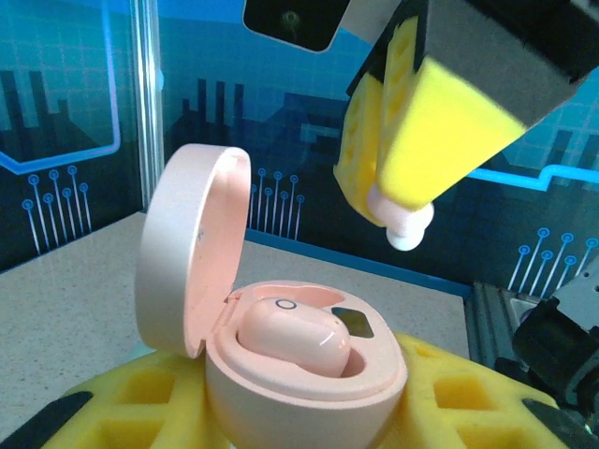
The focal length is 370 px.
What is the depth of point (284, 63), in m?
0.676
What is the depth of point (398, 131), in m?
0.101
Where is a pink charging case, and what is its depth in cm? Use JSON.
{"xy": [269, 404], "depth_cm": 5.4}
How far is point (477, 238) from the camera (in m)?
0.663
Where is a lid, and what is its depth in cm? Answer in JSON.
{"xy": [197, 219], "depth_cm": 5.5}
